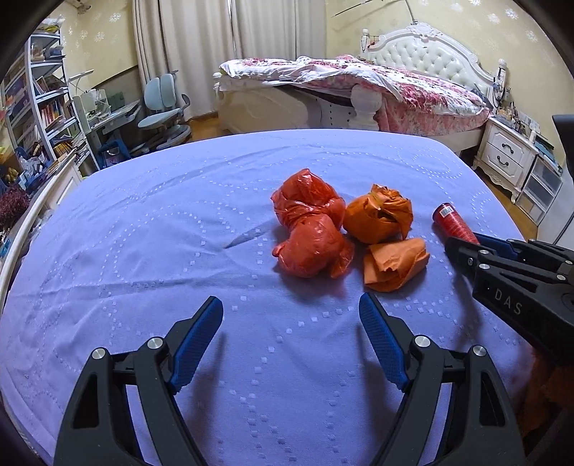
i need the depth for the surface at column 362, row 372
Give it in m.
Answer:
0.100
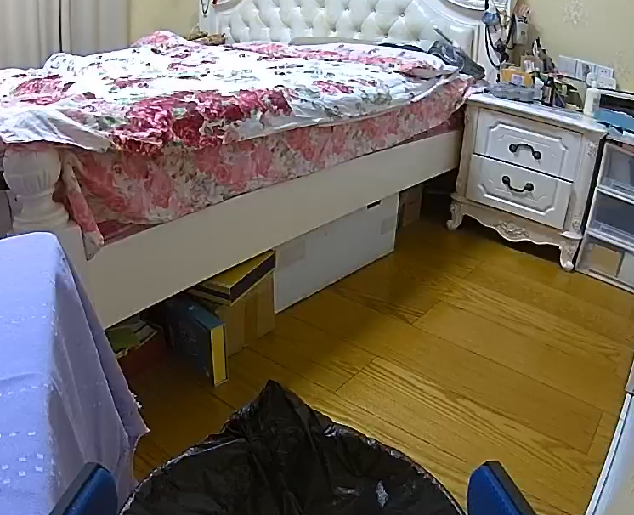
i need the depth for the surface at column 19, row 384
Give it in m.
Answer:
0.270
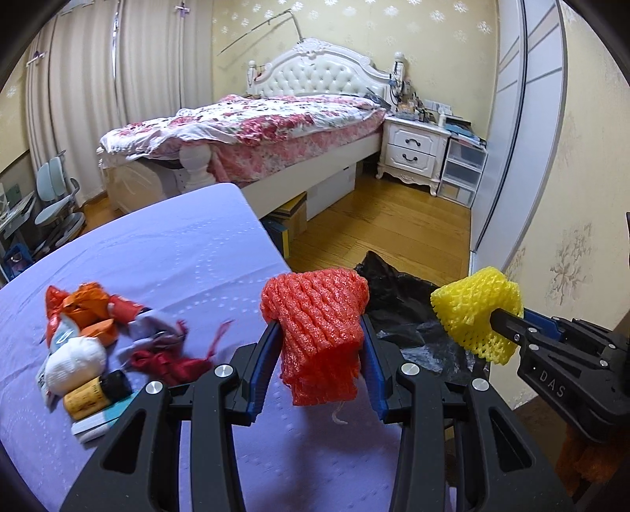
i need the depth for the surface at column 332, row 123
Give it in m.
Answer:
1.042
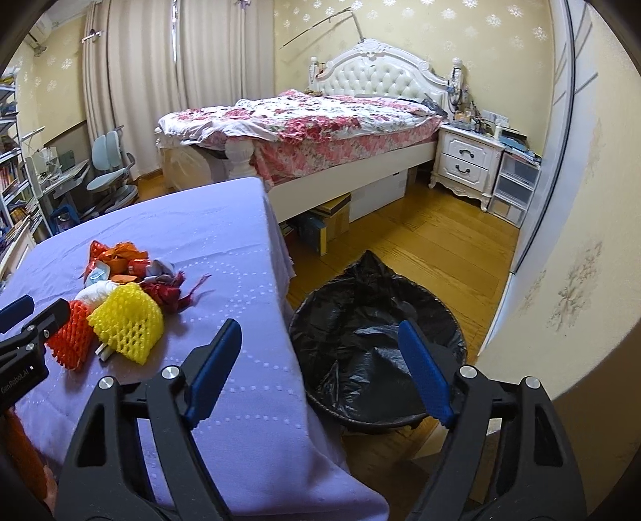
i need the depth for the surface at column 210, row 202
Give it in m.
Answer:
0.394
